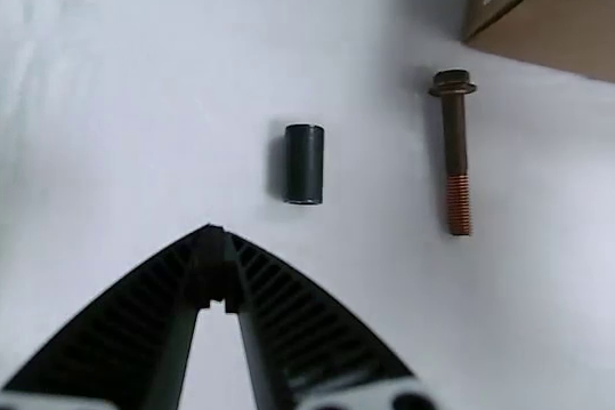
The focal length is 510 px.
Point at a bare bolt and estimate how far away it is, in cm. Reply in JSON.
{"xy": [454, 152], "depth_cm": 23.8}
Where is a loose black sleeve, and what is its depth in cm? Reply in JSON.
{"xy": [302, 163], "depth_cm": 22.9}
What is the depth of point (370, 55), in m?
0.255
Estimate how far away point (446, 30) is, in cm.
25.9
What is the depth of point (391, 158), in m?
0.246
